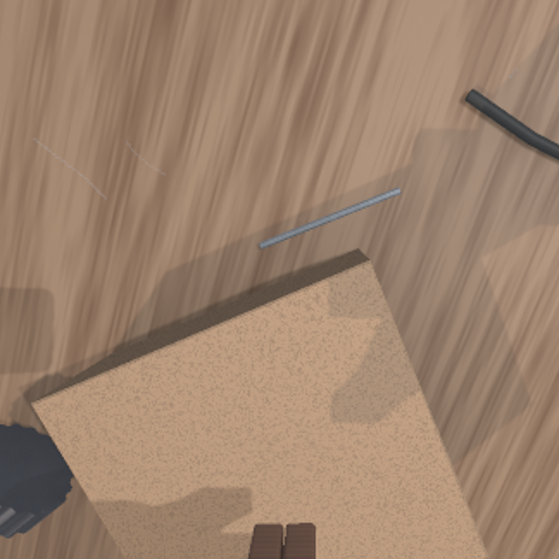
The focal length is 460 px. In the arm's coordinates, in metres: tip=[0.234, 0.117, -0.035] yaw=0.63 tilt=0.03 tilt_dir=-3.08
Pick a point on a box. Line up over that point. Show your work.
Box: at (266, 445)
Spot straight below the gripper: (294, 469)
Error right in the image ≈ -0.010 m
Error up in the image ≈ 0.010 m
Image right, in the arm's axes = (cos(yaw), sin(yaw)) = (cos(0.63), sin(0.63)) = (0.808, 0.589)
Image up, in the arm's axes = (-sin(yaw), cos(yaw)) = (-0.589, 0.808)
Move = error right · image right + error up · image up = -0.010 · (0.808, 0.589) + 0.010 · (-0.589, 0.808) = (-0.014, 0.002) m
Goal = tip + move = (0.234, 0.117) + (-0.014, 0.002) = (0.220, 0.119) m
Length of the move = √((-0.014)² + 0.002²) = 0.014 m
Lined up before moving (within 0.02 m)? 0.014 < 0.02, so yes
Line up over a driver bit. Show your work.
Driver bit: at (330, 218)
Spot straight below the gripper: (294, 469)
Error right in the image ≈ 0.014 m
Error up in the image ≈ 0.090 m
Image right, in the arm's axes = (cos(yaw), sin(yaw)) = (cos(0.63), sin(0.63)) = (0.808, 0.589)
Image up, in the arm's axes = (-sin(yaw), cos(yaw)) = (-0.589, 0.808)
Move = error right · image right + error up · image up = 0.014 · (0.808, 0.589) + 0.090 · (-0.589, 0.808) = (-0.042, 0.081) m
Goal = tip + move = (0.234, 0.117) + (-0.042, 0.081) = (0.192, 0.198) m
Length of the move = √((-0.042)² + 0.081²) = 0.091 m
Lined up before moving (within 0.02 m)? 0.091 ≥ 0.02, so no
